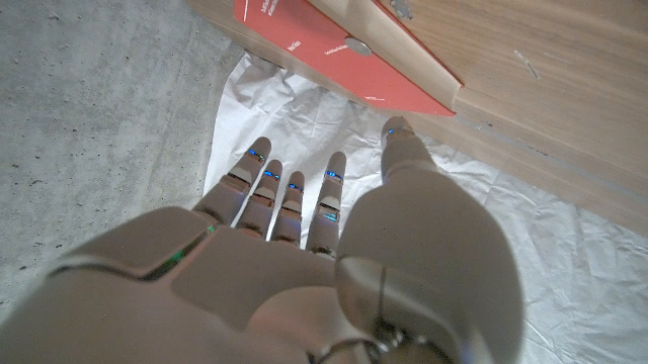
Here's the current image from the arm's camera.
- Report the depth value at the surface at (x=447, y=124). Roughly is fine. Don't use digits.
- forty-two centimetres
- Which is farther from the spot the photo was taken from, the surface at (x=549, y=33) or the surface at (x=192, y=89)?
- the surface at (x=192, y=89)
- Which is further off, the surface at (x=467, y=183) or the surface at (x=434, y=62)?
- the surface at (x=467, y=183)
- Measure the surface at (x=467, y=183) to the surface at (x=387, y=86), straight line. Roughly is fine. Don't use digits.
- forty-eight centimetres
